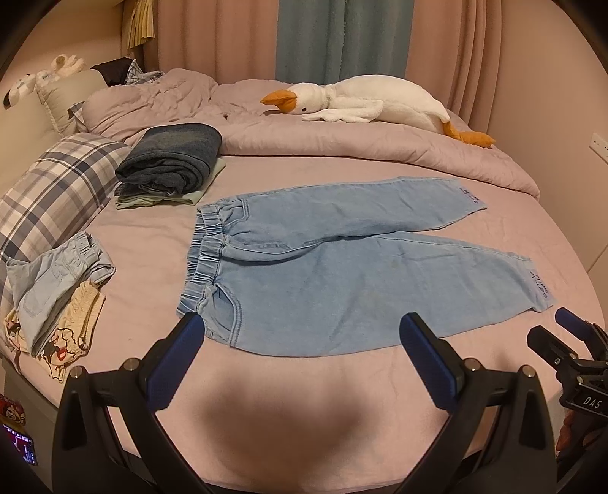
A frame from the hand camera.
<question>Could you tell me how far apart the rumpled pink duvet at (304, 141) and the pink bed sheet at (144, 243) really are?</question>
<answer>Best guess: 461mm.</answer>
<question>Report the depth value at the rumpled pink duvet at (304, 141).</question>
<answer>579mm from the camera.</answer>
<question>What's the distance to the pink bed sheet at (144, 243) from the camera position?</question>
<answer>The pink bed sheet at (144, 243) sits about 356mm away.</answer>
